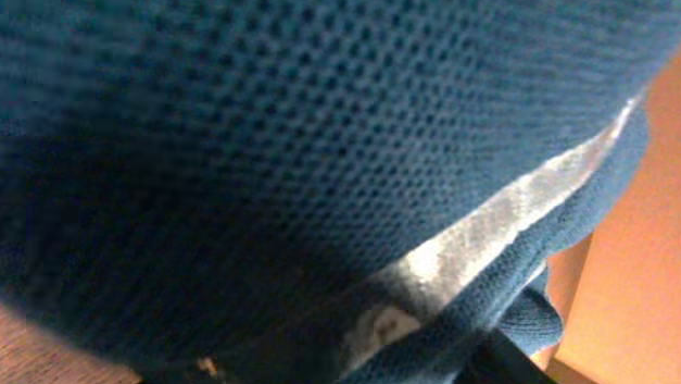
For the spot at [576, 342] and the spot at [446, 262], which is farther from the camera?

the spot at [576, 342]

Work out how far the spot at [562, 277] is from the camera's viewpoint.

37cm

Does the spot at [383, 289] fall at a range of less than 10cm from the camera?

yes

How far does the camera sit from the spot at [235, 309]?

6cm

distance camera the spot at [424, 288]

7cm

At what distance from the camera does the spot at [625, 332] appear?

43cm

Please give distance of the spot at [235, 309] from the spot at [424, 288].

4cm

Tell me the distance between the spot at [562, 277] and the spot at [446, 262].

37cm

